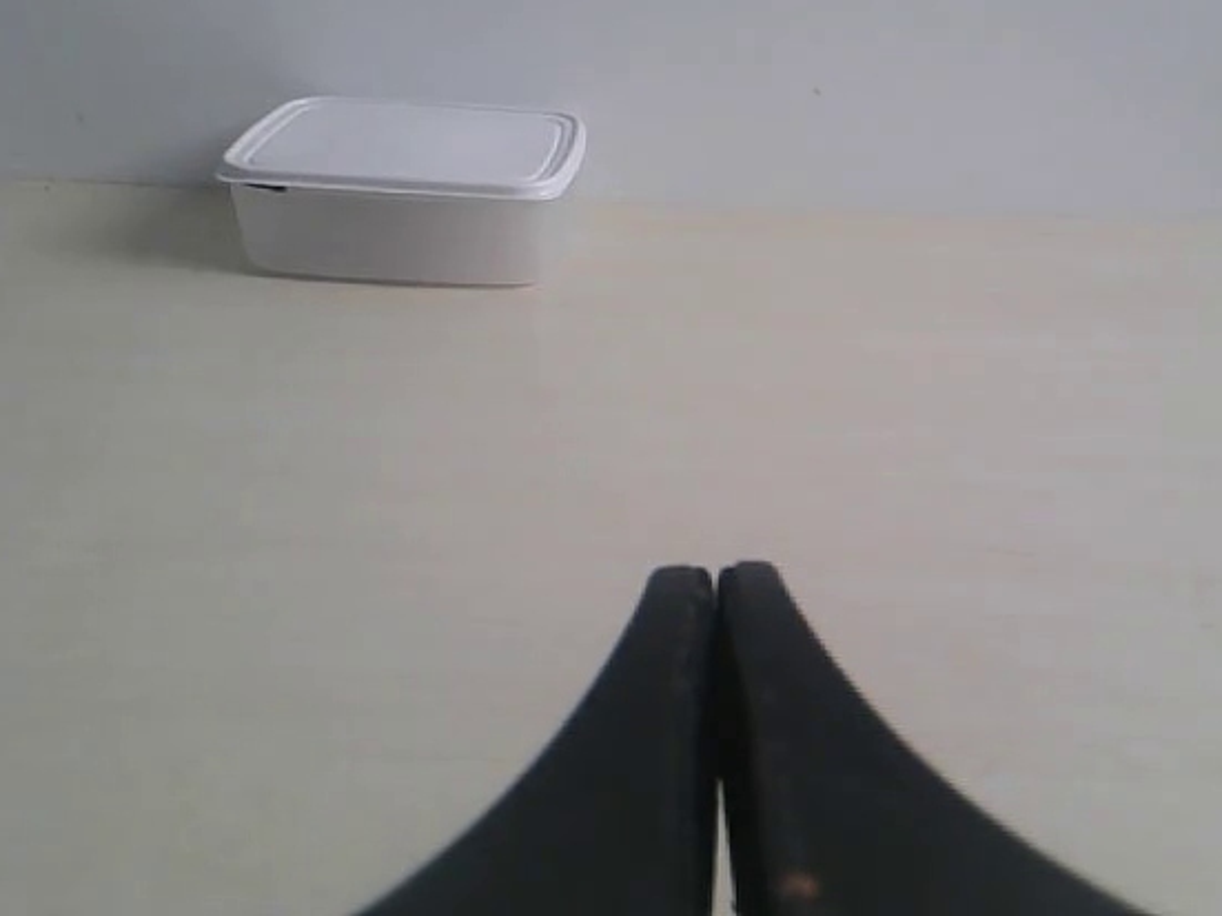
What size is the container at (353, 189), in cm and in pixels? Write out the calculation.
Real size ≈ 17.6 cm
Opposite edges: (222, 180), (558, 202)
Size in pixels = √((558 − 222)² + (202 − 180)²) = 337 px
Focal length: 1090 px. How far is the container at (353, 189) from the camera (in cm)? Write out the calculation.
Distance = focal length × real size ÷ size in pixels = 1090 × 17.6 ÷ 337 = 56.9 cm
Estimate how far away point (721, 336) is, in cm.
57.0
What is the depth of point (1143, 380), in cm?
54.2
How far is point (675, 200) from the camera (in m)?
0.713
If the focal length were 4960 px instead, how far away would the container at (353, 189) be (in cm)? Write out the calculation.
Distance = focal length × real size ÷ size in pixels = 4960 × 17.6 ÷ 337 = 259.0 cm
